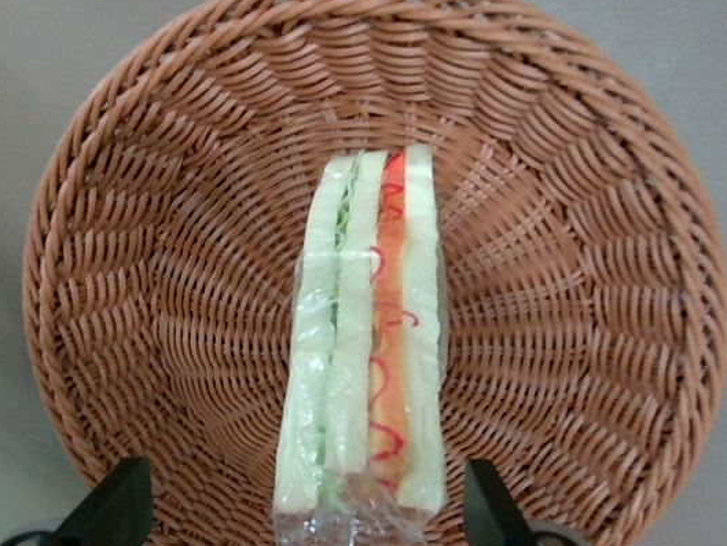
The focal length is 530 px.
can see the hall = False.
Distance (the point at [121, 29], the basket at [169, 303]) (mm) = 133
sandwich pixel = [368, 358]
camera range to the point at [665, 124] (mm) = 188
